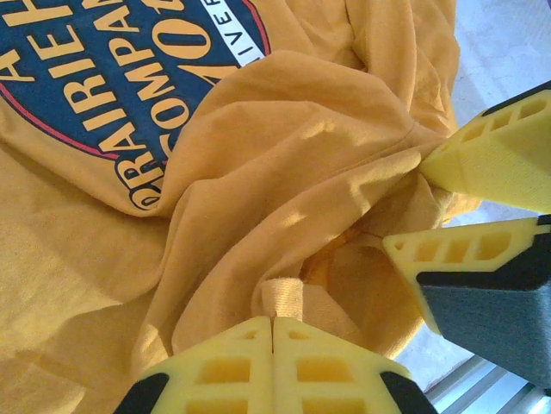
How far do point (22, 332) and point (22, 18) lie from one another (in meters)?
0.149

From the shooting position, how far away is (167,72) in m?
0.196

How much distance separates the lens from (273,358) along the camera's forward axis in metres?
0.069

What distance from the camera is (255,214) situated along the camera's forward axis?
150 millimetres

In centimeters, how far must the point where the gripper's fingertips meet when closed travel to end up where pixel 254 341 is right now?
1.8

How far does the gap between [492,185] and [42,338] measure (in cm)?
20.8

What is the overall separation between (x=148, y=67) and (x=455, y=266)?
18.3cm

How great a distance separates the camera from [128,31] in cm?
19.1

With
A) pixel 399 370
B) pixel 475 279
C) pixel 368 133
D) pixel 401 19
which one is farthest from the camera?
pixel 401 19

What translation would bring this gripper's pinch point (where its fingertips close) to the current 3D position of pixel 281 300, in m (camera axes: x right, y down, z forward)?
(0.002, -0.009, 0.004)

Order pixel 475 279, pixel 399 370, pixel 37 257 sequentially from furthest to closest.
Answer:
pixel 37 257, pixel 475 279, pixel 399 370

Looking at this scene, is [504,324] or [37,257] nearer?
[504,324]

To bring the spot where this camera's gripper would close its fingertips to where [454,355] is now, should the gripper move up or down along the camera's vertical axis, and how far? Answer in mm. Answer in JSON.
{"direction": "down", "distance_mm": 80}

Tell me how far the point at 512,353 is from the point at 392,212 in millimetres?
75

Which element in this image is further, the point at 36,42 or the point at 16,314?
the point at 36,42

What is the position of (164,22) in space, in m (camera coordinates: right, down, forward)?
(-0.064, -0.112, 0.202)

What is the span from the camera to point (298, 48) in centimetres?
22.6

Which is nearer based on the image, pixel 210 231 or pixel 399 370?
pixel 399 370

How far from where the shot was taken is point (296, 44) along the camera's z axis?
226 millimetres

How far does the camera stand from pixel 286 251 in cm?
13.1

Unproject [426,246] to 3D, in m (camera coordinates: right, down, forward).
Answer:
(0.057, 0.014, 0.122)

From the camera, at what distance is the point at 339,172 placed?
15.2 cm

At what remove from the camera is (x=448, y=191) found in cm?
16.9

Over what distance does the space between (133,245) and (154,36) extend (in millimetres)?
125

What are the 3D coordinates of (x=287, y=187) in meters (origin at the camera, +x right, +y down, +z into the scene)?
(0.007, -0.009, 0.151)

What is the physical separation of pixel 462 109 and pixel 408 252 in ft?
0.926

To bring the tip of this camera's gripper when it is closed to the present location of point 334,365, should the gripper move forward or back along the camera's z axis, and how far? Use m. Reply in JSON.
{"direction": "back", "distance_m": 0.022}
